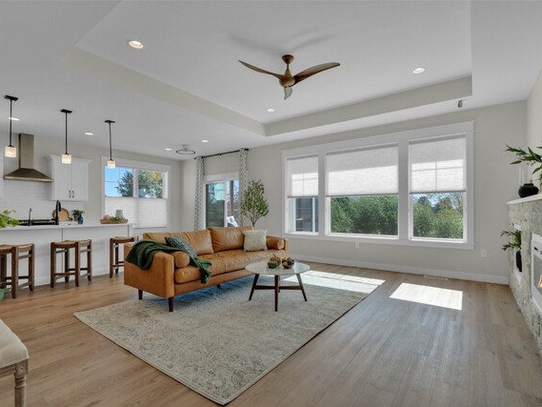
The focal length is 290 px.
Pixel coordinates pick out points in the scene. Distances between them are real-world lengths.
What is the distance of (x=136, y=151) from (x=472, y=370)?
26.5 feet

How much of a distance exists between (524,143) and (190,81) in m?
5.12

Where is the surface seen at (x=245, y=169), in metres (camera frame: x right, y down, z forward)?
(-0.66, -0.90, 7.63)

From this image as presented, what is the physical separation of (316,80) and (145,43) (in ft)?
7.59

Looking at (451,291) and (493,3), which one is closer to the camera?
(493,3)

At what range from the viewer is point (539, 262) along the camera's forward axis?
2475mm

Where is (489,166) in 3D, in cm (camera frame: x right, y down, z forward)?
(352, -60, 460)

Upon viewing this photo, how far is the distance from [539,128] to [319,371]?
3.95 meters

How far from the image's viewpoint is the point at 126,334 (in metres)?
2.89

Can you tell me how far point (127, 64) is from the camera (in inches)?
150

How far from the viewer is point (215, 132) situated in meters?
6.05

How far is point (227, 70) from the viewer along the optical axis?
394 cm

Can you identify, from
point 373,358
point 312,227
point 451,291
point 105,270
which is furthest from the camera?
point 312,227

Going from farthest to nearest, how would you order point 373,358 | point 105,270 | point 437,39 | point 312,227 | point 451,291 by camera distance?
point 312,227 → point 105,270 → point 451,291 → point 437,39 → point 373,358

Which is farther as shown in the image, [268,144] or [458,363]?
[268,144]

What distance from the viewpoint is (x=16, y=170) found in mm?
5908

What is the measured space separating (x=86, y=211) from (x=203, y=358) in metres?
6.11

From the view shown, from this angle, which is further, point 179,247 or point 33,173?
point 33,173

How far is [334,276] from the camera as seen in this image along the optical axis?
16.7 feet

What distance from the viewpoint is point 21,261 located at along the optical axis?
4.66 m

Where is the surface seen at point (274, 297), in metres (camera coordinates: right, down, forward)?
(0.05, 1.18, 3.62)

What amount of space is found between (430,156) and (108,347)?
5.46m

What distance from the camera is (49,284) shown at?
4824 millimetres
